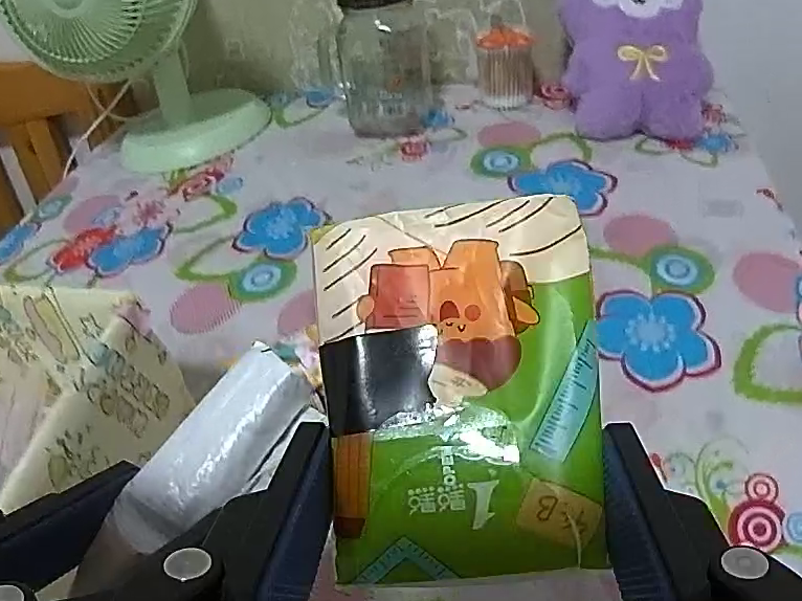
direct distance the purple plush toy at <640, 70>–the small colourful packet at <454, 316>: 19 in
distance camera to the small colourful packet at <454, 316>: 5 in
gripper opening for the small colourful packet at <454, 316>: 2 in
